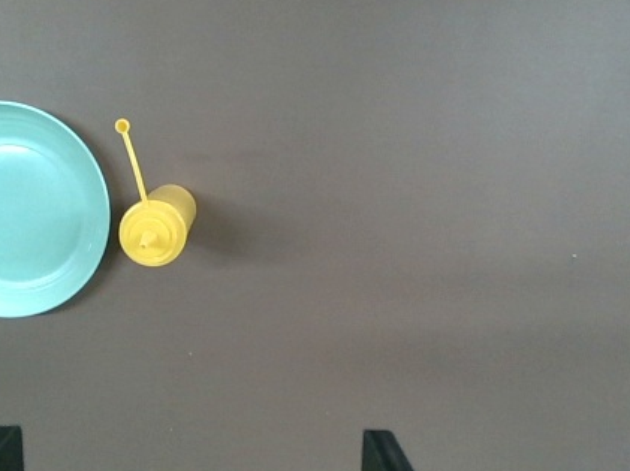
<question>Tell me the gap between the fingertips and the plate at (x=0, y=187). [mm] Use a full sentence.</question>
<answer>Measured at the fingertips, my distance to the plate at (x=0, y=187) is 445 mm.</answer>
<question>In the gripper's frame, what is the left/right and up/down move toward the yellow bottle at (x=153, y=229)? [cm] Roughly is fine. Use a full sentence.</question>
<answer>To line the gripper up with the yellow bottle at (x=153, y=229) in its own frame, it should move 4 cm to the left and 3 cm up.</answer>
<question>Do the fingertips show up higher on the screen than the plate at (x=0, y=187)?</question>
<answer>No.</answer>
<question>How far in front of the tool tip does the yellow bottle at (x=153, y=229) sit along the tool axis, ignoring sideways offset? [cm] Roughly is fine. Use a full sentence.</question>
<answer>The approach depth from the fingertips to the yellow bottle at (x=153, y=229) is about 24 cm.</answer>
